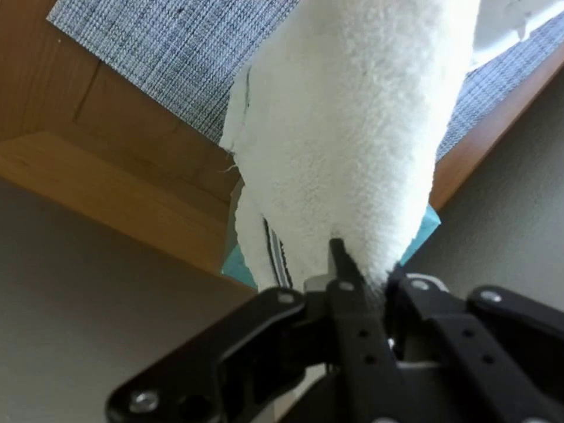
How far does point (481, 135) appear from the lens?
0.41 meters

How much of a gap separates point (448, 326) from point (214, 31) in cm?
31.6

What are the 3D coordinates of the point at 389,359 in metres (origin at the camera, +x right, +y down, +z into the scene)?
(0.022, 0.031, 0.089)

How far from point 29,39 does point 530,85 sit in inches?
16.81

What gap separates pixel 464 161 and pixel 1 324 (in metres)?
0.57

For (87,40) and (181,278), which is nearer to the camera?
(87,40)

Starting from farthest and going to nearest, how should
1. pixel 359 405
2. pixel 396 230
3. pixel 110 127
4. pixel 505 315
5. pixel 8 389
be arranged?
pixel 8 389
pixel 110 127
pixel 396 230
pixel 505 315
pixel 359 405

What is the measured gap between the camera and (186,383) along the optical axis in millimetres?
88

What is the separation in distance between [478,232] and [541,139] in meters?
0.11

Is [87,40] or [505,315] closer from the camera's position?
[505,315]

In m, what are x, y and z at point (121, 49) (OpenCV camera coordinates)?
(-0.129, -0.130, 0.348)

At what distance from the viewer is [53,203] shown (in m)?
0.41

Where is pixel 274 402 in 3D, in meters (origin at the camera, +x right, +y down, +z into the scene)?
(-0.002, 0.051, 0.115)

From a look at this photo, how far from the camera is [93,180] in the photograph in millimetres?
400

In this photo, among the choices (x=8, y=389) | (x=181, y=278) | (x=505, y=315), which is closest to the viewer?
(x=505, y=315)

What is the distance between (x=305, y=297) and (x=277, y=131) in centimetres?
9.2

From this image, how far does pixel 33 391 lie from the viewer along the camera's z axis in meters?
0.50

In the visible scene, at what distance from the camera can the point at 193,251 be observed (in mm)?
442

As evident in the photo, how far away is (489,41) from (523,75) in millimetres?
112

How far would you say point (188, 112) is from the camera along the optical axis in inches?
14.81

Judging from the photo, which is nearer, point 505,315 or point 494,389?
point 494,389

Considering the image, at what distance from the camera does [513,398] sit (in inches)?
2.96

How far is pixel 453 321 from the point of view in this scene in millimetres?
101
